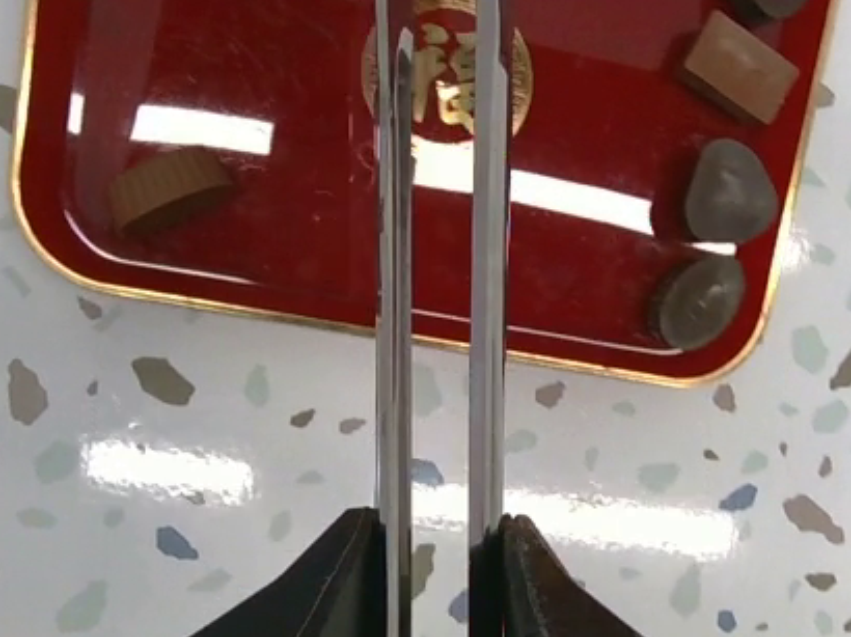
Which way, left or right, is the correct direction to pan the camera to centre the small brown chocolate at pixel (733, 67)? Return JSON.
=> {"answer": "right"}
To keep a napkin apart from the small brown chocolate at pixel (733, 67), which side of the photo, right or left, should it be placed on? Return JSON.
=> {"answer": "left"}
